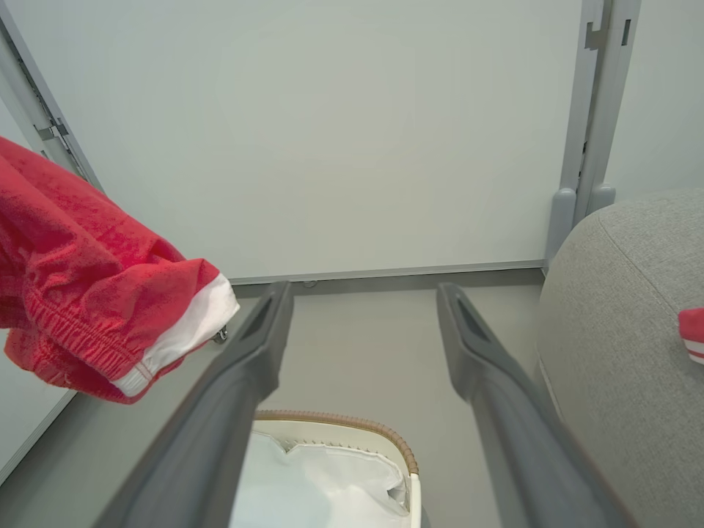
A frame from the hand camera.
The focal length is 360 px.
Let me know the depth of the spot at 501,208. (Unit: centimeters)
Answer:
approx. 70.1 centimetres
From this vantage point, how far off is the spot at 383,357? (Unit: centimeters)
Answer:
approx. 71.2 centimetres
I want to know how far the basket at 352,425 is from the spot at 501,208. (Unit: centimeters)
Answer:
approx. 49.6 centimetres
